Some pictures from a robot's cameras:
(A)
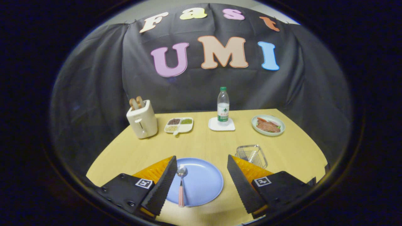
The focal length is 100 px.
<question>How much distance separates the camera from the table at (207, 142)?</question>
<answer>Around 44.7 centimetres</answer>
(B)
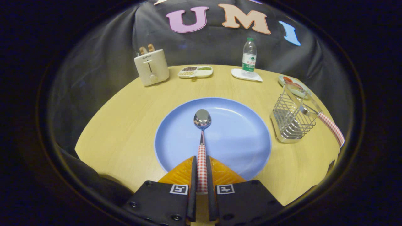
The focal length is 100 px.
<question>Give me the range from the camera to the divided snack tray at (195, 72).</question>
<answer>Around 43.4 centimetres</answer>
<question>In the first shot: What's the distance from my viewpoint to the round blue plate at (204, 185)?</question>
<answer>Around 24.6 centimetres</answer>
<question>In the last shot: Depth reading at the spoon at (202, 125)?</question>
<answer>Around 20.7 centimetres</answer>
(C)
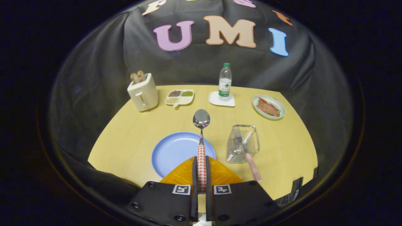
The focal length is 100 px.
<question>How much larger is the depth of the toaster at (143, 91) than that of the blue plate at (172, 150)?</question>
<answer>Around 9.9 centimetres</answer>
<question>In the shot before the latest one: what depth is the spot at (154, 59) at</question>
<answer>Around 31.4 centimetres</answer>
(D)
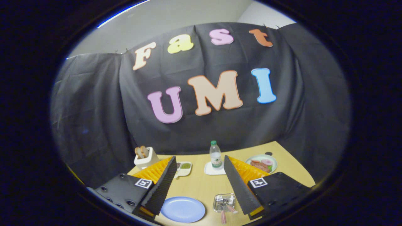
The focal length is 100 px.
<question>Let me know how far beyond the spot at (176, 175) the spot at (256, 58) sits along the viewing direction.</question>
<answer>Around 8.0 centimetres</answer>
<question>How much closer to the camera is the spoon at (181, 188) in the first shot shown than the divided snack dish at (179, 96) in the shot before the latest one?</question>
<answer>34.8 centimetres</answer>
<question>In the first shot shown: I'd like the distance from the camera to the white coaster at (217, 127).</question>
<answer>Around 54.4 centimetres</answer>
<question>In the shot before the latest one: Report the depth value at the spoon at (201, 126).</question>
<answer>Around 20.8 centimetres</answer>
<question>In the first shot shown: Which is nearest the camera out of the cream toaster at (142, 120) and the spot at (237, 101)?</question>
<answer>The cream toaster at (142, 120)</answer>
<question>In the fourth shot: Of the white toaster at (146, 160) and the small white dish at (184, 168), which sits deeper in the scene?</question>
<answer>The small white dish</answer>
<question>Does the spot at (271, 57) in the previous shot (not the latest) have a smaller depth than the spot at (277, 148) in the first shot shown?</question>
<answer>No</answer>
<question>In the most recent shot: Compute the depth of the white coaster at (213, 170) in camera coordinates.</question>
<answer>Around 54.7 centimetres</answer>
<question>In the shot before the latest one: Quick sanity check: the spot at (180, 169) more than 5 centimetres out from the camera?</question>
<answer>Yes</answer>
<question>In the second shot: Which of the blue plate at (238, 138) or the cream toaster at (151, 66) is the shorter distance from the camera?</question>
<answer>The blue plate</answer>
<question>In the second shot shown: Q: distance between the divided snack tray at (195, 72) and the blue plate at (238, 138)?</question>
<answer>Around 39.3 centimetres</answer>
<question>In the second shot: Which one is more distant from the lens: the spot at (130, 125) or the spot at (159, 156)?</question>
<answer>The spot at (130, 125)</answer>
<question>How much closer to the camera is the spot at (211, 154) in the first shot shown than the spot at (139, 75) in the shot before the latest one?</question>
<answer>5.8 centimetres</answer>
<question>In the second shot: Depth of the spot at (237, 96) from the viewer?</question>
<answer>Around 30.4 centimetres</answer>
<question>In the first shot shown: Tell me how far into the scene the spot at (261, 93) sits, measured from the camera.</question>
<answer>Around 70.6 centimetres</answer>
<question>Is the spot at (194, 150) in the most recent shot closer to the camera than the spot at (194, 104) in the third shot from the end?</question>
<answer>No</answer>
